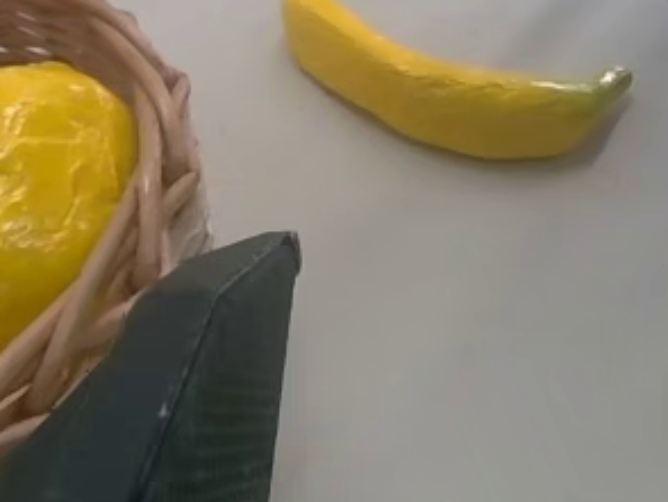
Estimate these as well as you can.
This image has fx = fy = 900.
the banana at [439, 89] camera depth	0.32 meters
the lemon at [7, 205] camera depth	0.20 meters
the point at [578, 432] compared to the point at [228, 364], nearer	The point at [228, 364]
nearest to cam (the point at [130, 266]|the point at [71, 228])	The point at [130, 266]
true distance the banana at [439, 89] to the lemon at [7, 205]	0.17 meters
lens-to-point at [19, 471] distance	0.07 meters
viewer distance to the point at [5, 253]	0.19 meters
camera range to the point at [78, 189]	0.20 meters
